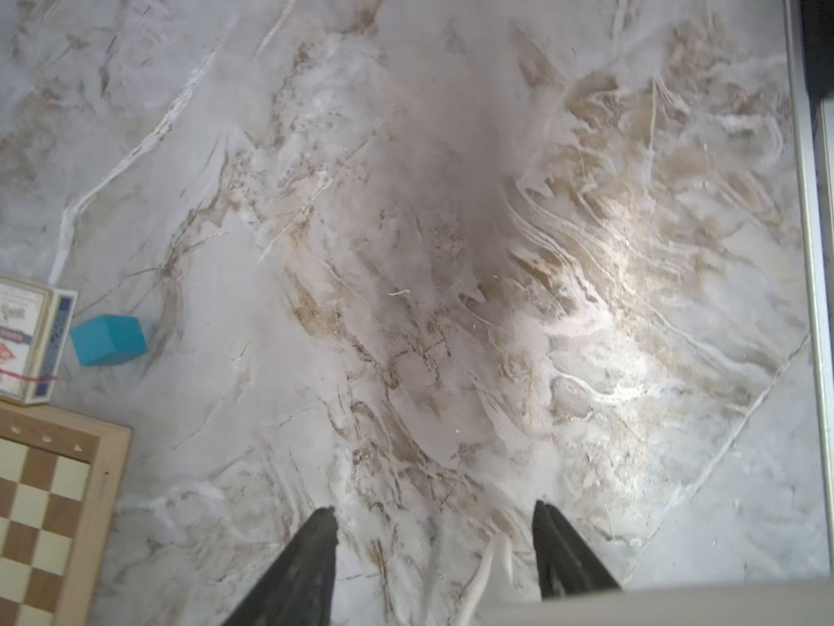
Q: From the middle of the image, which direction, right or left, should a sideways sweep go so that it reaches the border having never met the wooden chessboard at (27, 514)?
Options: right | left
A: right
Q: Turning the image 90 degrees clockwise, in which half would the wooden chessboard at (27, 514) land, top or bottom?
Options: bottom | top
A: top
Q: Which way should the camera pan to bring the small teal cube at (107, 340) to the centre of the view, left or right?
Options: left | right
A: left
